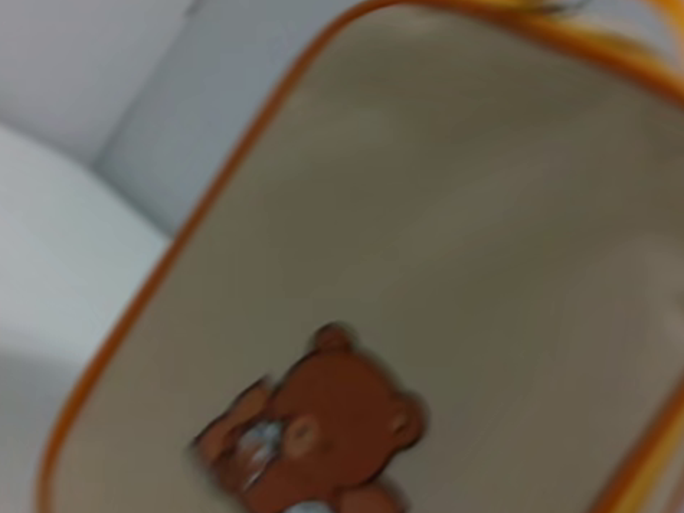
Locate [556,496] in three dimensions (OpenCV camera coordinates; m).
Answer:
(0.053, 0.060, 0.215)

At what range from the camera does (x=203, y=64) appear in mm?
869

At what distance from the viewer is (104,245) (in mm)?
666

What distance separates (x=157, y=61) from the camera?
2.967 ft

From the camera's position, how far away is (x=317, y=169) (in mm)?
281

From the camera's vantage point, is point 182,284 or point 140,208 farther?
point 140,208

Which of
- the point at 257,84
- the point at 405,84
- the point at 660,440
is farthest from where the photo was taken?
the point at 257,84

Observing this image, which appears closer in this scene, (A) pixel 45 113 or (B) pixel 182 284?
(B) pixel 182 284

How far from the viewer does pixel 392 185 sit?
10.50 inches

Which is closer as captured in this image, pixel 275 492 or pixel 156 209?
pixel 275 492

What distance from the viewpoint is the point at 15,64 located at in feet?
2.677

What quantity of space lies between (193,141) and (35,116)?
151mm

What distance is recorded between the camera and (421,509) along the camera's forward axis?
22.8cm

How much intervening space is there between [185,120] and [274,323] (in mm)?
630

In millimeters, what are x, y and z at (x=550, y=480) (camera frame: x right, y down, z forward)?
(52, 56, 217)

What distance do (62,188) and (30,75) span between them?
0.136 metres

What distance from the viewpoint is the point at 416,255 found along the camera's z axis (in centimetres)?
25.4

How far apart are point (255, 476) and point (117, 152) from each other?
0.696 m

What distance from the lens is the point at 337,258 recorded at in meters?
0.265

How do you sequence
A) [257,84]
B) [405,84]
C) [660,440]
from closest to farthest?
1. [660,440]
2. [405,84]
3. [257,84]

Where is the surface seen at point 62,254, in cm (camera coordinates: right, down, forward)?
(-18.4, -0.1, 58.3)

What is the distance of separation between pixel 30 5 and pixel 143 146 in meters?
0.161
